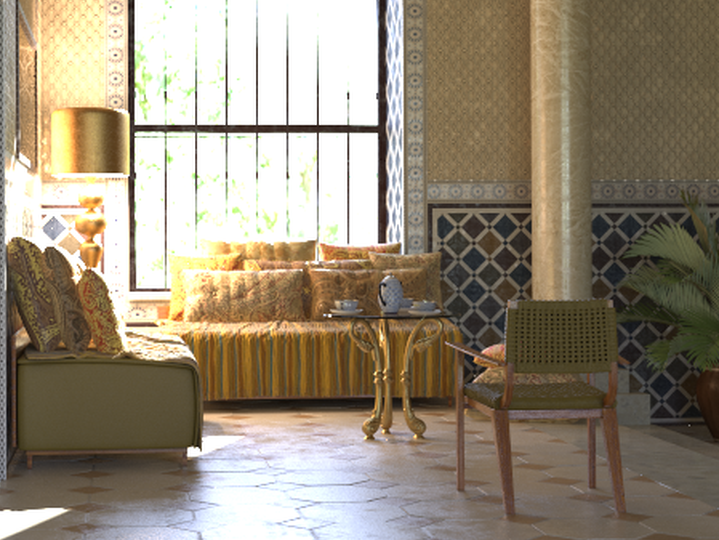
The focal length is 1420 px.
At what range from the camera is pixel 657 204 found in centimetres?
1501

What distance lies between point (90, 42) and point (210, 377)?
12.1ft

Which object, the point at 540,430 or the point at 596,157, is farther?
the point at 596,157

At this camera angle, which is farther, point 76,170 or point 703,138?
point 703,138

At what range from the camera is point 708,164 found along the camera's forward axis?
15.1 metres

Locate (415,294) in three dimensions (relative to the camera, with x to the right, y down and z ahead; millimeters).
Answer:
(534, 231, 13824)

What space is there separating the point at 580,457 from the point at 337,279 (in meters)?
4.05

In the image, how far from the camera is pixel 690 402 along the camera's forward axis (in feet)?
49.6

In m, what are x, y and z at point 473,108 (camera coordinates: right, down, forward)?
(1.16, -1.66, 14.67)

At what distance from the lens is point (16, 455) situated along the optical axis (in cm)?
1017

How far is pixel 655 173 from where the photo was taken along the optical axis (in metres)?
15.0

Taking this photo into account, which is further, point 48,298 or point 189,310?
point 189,310

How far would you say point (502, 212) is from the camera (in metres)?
14.7

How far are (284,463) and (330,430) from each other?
184 cm

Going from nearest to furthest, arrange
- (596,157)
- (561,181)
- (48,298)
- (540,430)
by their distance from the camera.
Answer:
(48,298), (540,430), (561,181), (596,157)

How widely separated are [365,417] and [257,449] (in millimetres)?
2131

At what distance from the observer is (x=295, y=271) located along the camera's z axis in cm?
1374

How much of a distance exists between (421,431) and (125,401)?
105 inches

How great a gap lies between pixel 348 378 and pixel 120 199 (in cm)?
300

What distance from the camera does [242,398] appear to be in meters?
13.1

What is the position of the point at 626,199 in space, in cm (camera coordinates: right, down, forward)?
(275, -73, 1496)

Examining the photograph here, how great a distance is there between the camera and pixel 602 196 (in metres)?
14.9

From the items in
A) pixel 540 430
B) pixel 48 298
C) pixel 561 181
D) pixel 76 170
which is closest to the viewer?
pixel 48 298
